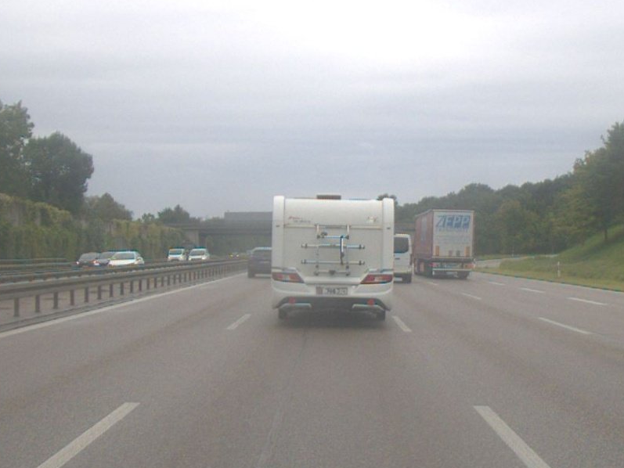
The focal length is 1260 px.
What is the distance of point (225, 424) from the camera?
11083 millimetres

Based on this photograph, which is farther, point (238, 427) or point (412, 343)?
point (412, 343)

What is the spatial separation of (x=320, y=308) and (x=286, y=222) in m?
3.53

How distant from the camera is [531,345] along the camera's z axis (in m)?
20.4

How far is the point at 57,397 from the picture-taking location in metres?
12.9

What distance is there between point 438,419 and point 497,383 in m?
3.45

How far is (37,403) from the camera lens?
1242 centimetres

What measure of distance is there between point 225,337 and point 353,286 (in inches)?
129

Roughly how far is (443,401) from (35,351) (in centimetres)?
771

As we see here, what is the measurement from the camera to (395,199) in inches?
950

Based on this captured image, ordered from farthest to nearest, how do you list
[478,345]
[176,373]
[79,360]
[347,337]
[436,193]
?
[436,193], [347,337], [478,345], [79,360], [176,373]

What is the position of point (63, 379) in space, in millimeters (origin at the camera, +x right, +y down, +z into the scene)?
(-2847, 1586, 14587)

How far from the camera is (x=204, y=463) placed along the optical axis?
9.04 metres

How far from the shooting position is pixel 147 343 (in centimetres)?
2042

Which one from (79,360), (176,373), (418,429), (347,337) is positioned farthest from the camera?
(347,337)

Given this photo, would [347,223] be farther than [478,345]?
Yes

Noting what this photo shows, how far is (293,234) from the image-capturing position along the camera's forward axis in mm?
24032

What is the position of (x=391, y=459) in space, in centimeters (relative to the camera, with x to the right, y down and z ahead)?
(59, 159, 933)

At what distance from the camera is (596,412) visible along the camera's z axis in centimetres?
1190

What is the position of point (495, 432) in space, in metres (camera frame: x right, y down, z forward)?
(1.55, 1.59, 10.58)

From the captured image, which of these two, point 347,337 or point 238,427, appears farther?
point 347,337

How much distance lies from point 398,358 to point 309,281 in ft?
20.8

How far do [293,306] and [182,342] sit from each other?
3807mm
